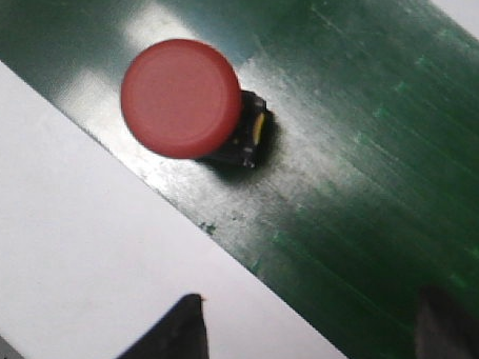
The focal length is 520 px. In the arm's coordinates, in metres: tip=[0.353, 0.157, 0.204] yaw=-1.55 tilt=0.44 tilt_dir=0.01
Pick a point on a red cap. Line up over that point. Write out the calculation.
Red cap: pixel (180, 87)
Spot straight below the gripper: (320, 281)
Offset right in the picture ≈ -0.044 m
Offset up in the picture ≈ 0.070 m
Picture right, in the arm's axes = (cos(yaw), sin(yaw)) = (cos(-1.55), sin(-1.55)) = (0.021, -1.000)
Picture up, in the arm's axes = (-sin(yaw), cos(yaw)) = (1.000, 0.021)
Move = offset right × picture right + offset up × picture up = -0.044 × (0.021, -1.000) + 0.070 × (1.000, 0.021) = (0.069, 0.045) m
Target = tip + move = (0.353, 0.157) + (0.069, 0.045) = (0.422, 0.202) m
Length of the move = √(0.069² + 0.045²) = 0.082 m
Lined up already (within 0.02 m)? 0.082 ≥ 0.02, so no
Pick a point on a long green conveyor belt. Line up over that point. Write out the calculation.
Long green conveyor belt: pixel (421, 166)
Spot straight below the gripper: (320, 281)
Offset right in the picture ≈ 0.046 m
Offset up in the picture ≈ 0.049 m
Picture right, in the arm's axes = (cos(yaw), sin(yaw)) = (cos(-1.55), sin(-1.55)) = (0.021, -1.000)
Picture up, in the arm's axes = (-sin(yaw), cos(yaw)) = (1.000, 0.021)
Move = offset right × picture right + offset up × picture up = 0.046 × (0.021, -1.000) + 0.049 × (1.000, 0.021) = (0.050, -0.045) m
Target = tip + move = (0.353, 0.157) + (0.050, -0.045) = (0.403, 0.112) m
Length of the move = √(0.050² + (-0.045)²) = 0.067 m
Lined up already (within 0.02 m)? 0.067 ≥ 0.02, so no
